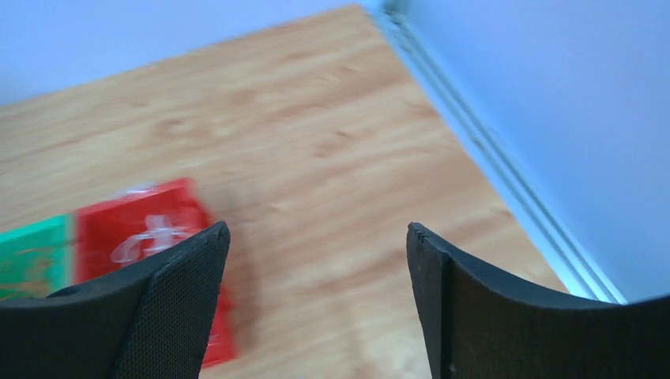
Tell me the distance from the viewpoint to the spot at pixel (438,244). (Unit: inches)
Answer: Maybe 4.5 in.
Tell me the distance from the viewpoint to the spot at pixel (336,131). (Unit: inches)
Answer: Maybe 18.5 in.
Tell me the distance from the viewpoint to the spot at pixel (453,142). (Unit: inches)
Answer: Maybe 17.8 in.
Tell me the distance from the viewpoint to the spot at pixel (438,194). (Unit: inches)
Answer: Maybe 16.4 in.
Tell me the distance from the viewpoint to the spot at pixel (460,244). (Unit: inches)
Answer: Maybe 15.2 in.
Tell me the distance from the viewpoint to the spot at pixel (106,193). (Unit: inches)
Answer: Maybe 17.2 in.
